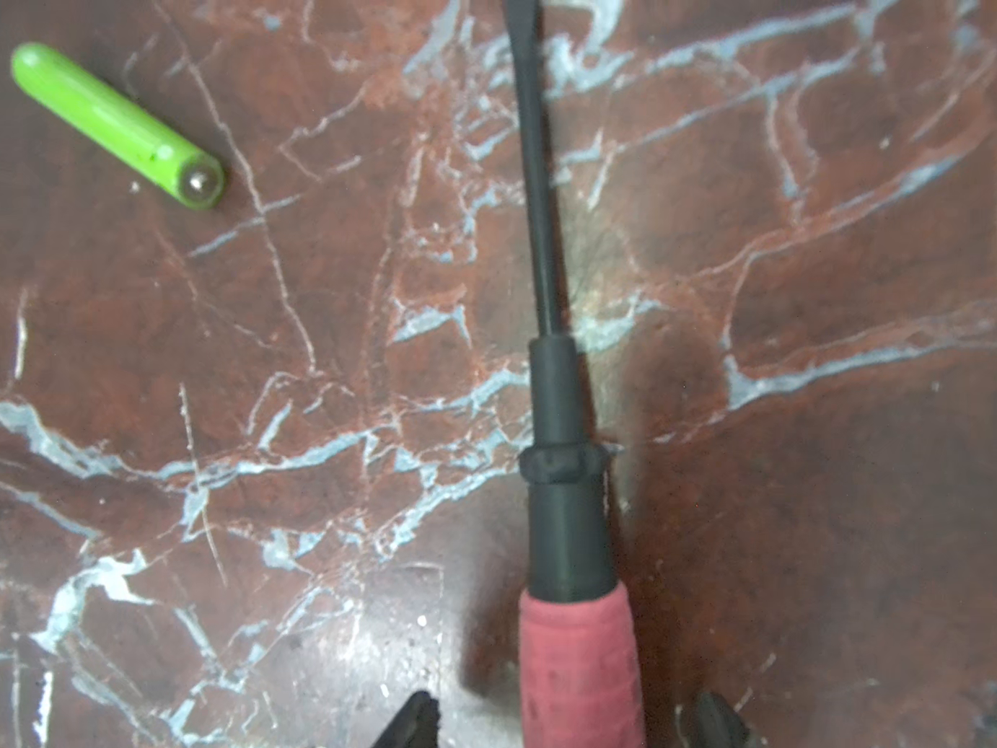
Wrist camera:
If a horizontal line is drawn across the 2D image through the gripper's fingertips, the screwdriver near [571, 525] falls above it.
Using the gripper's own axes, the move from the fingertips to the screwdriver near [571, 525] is 3 mm right, 37 mm up and 6 mm forward.
